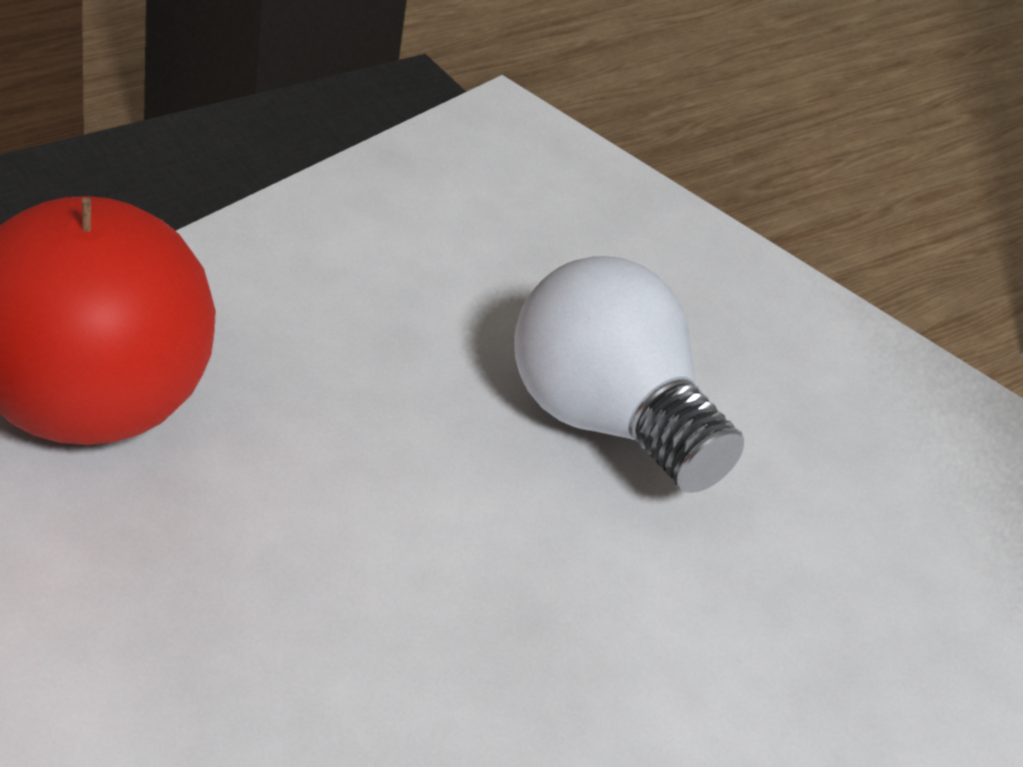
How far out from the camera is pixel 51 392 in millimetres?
474

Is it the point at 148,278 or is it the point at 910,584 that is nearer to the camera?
the point at 148,278

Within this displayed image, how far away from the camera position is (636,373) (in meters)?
0.517

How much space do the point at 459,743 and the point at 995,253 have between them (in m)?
1.998

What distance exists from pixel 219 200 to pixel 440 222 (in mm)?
81

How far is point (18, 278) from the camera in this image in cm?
47.2

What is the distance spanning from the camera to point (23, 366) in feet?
1.549

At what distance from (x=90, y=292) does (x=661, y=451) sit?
0.574ft

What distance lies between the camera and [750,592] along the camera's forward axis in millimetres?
515

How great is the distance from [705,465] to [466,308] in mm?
122

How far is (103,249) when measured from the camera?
18.83 inches

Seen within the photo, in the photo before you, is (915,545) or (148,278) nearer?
(148,278)

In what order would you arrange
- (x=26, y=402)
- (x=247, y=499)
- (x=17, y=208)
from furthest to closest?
(x=17, y=208), (x=247, y=499), (x=26, y=402)

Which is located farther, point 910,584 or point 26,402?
point 910,584

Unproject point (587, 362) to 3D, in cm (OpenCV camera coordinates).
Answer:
(2.3, -0.7, 51.9)

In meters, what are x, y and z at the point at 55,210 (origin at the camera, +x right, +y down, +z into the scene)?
(-0.132, -0.050, 0.489)

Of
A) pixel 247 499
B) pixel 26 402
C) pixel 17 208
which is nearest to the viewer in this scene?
pixel 26 402

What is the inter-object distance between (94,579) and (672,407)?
0.582ft

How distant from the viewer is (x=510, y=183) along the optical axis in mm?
652

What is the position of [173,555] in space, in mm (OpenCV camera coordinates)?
(-98, 50, 489)

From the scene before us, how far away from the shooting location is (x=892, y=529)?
545 mm

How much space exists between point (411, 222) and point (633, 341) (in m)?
0.137

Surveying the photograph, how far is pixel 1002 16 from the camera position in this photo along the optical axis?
2.833 metres
